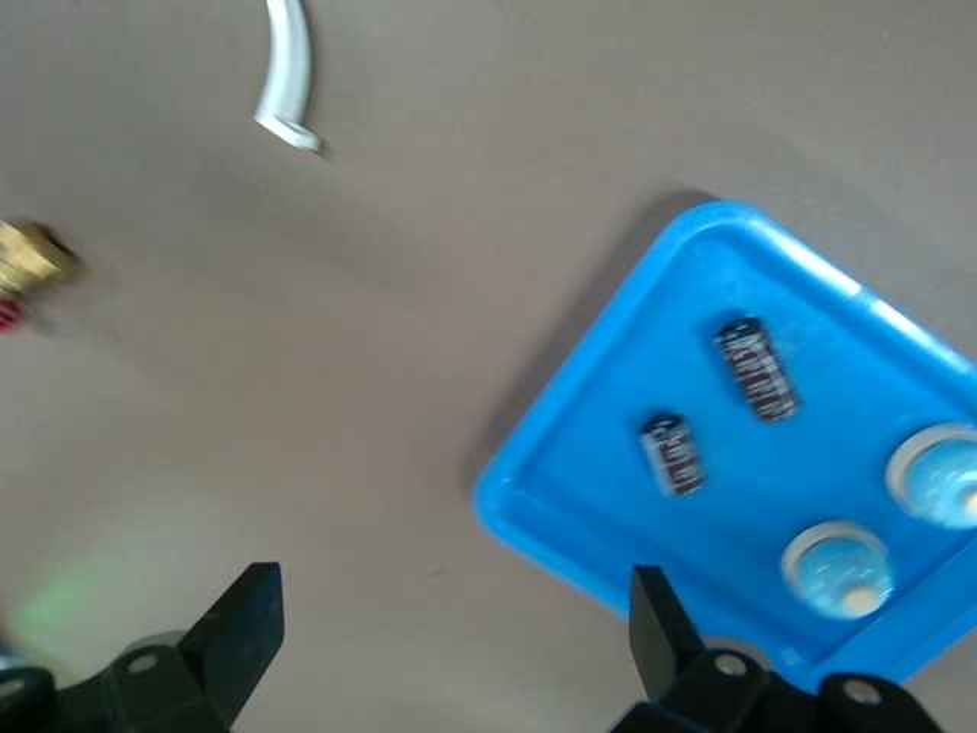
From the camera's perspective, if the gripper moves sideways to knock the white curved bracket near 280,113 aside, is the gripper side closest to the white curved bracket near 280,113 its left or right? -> Left
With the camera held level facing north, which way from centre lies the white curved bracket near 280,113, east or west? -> West
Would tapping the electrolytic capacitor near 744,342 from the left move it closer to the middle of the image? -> No
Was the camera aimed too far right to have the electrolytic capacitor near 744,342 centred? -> No
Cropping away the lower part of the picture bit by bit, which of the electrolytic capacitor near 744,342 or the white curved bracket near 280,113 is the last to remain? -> The white curved bracket
